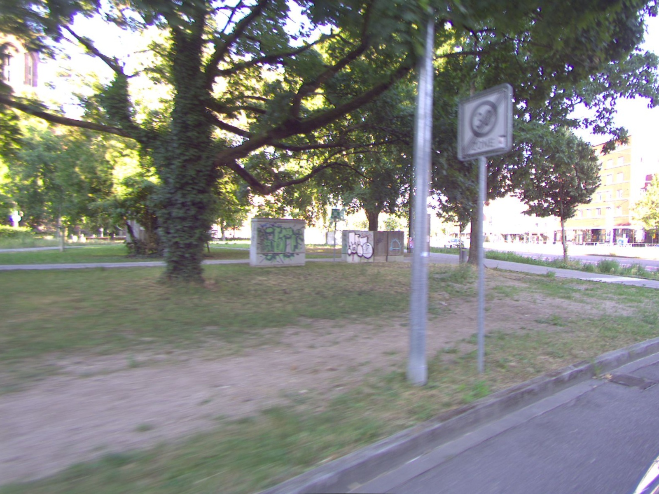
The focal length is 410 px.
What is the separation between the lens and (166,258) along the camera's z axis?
28.2ft

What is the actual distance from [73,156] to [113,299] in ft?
46.5

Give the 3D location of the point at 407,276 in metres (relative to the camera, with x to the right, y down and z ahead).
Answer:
(2.24, 0.83, 11.69)

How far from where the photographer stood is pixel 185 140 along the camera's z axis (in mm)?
8521

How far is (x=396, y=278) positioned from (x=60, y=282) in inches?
307

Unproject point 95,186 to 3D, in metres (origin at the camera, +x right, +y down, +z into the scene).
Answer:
(-9.82, -2.46, 17.70)

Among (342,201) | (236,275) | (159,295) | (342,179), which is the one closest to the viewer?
(159,295)

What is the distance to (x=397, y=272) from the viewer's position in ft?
42.1

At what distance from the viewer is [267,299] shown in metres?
8.03

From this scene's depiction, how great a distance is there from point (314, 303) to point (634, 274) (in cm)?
1600

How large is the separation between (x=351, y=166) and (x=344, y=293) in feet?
19.2

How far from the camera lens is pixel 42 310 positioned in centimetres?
634

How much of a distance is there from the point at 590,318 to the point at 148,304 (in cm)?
770

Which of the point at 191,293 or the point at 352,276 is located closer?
the point at 191,293

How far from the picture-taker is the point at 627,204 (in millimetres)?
73451

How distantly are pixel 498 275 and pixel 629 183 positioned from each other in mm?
78482

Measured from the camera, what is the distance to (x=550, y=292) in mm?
10194

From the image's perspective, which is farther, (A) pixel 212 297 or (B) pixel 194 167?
(B) pixel 194 167

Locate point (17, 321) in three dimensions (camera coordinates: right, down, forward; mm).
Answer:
(-4202, 966, 5729)

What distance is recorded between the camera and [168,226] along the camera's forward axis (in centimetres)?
883

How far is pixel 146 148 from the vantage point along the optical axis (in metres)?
9.29

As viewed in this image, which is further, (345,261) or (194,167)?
(345,261)

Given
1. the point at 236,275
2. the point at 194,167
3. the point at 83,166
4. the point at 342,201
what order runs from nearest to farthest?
1. the point at 194,167
2. the point at 236,275
3. the point at 83,166
4. the point at 342,201
